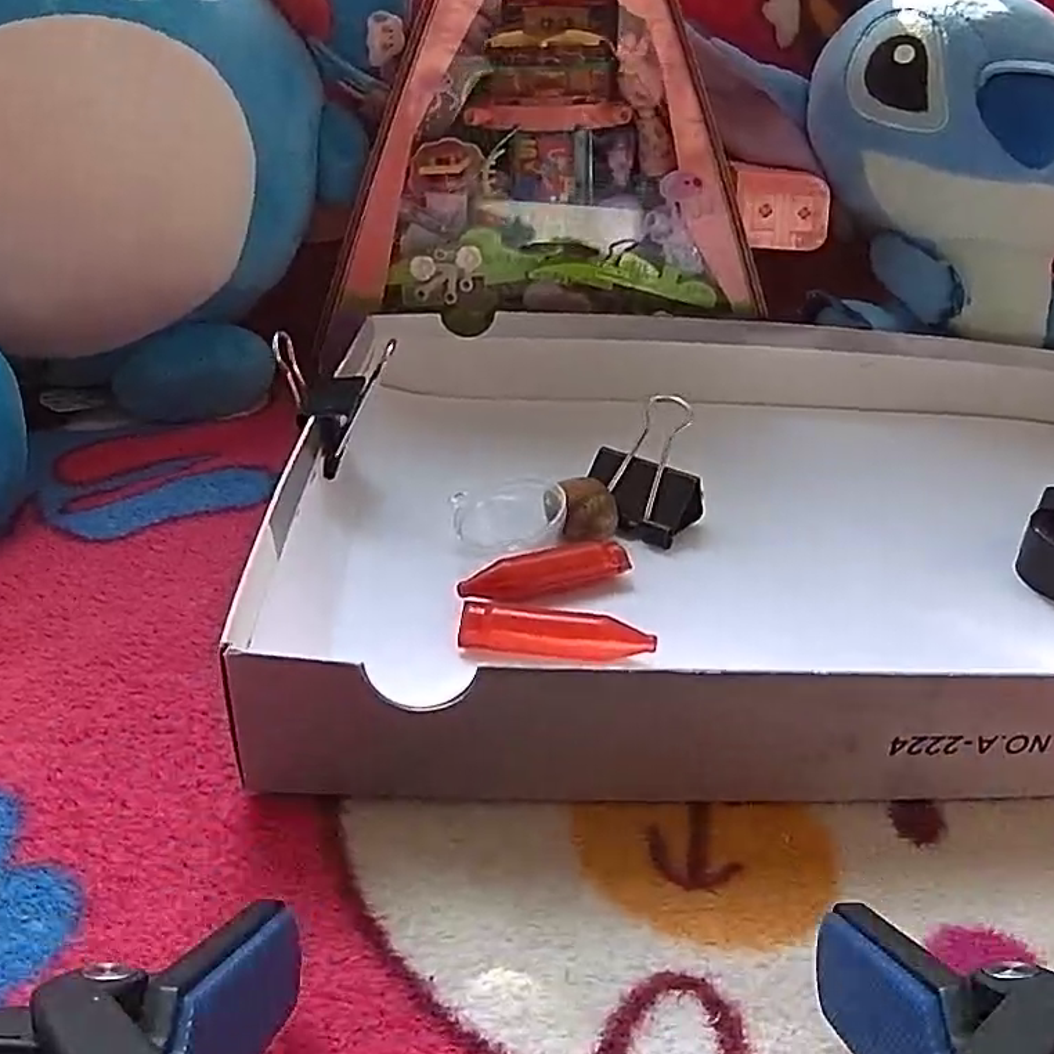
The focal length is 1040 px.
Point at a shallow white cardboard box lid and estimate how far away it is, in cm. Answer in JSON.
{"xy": [848, 743], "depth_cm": 19.8}
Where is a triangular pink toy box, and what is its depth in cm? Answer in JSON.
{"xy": [545, 87], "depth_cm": 34.7}
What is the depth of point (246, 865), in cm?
18.9
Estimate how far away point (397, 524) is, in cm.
29.0
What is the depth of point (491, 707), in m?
0.188
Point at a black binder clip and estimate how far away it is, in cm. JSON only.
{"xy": [649, 488], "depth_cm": 29.1}
